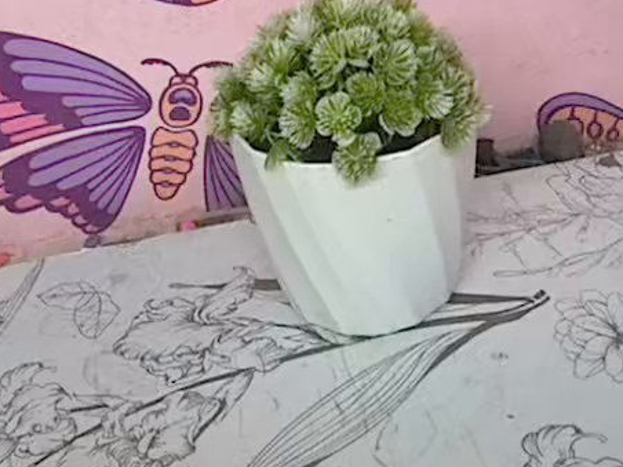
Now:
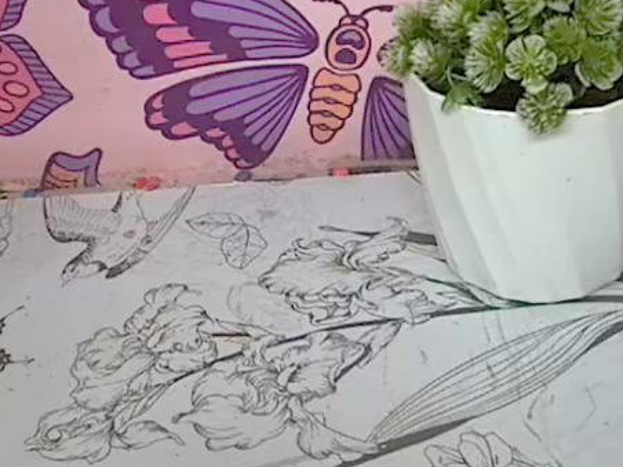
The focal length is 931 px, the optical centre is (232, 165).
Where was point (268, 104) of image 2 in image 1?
[109, 167]
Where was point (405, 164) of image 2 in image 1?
[245, 214]
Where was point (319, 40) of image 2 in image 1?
[151, 101]
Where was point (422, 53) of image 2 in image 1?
[241, 115]
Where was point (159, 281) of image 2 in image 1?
[13, 362]
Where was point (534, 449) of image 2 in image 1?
out of view
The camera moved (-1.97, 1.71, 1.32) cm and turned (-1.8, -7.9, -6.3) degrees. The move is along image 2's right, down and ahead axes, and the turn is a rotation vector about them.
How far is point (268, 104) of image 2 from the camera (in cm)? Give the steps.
Same point in image 1: (109, 167)
Lens distortion: small
Without the rotation = (109, 167) rotated by (1.8, 7.9, 6.3) degrees = (240, 131)
Parallax in x = 240 - 268 = -28 px
Pixels from centre = 240 - 232 = 8 px
Depth = (focal length * move right - pixels from centre * move ahead) / parallax = (931 * (-1.97) - 8 * 1.32) / (-28) = (-1834.07 - 10.56) / (-28) = -1844.63 / (-28) = 65.9 cm
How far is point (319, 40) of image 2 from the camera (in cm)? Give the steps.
Same point in image 1: (151, 101)
Lens distortion: small, but non-square pixels can throw off triangulation
Estimated depth: about 63.3 cm
